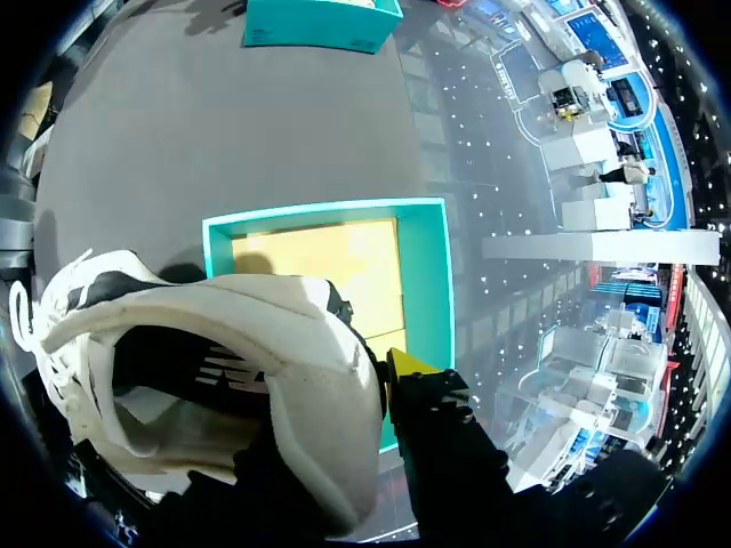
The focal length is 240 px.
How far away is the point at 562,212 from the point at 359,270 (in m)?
0.901

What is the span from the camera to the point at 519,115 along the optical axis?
628 millimetres

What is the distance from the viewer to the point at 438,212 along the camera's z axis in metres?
0.324

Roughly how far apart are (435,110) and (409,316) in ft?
1.546

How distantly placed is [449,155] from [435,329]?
38.1 centimetres

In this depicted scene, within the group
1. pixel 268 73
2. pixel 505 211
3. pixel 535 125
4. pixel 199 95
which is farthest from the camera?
pixel 535 125

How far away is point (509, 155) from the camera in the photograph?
1.935ft

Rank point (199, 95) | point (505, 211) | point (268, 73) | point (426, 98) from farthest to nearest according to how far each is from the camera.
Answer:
point (505, 211) > point (426, 98) > point (268, 73) > point (199, 95)

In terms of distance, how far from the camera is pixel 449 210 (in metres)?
0.493

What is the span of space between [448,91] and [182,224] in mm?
666

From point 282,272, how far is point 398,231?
0.211 metres

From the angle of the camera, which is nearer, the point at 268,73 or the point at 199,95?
the point at 199,95

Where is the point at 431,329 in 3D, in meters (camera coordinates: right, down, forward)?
(0.097, 0.106, 0.372)

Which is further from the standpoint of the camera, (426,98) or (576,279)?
(576,279)

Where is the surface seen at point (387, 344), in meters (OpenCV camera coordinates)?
(0.032, 0.152, 0.438)

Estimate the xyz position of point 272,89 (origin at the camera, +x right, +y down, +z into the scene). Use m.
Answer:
(-0.183, -0.324, 0.338)

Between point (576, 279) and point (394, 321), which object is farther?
point (576, 279)

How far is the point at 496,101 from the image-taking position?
57.7 cm

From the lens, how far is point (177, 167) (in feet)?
0.932

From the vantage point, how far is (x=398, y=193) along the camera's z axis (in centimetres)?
44.4

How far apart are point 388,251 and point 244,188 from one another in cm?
26.9

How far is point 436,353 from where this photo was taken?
36.2 centimetres

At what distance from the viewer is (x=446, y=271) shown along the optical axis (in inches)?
12.79
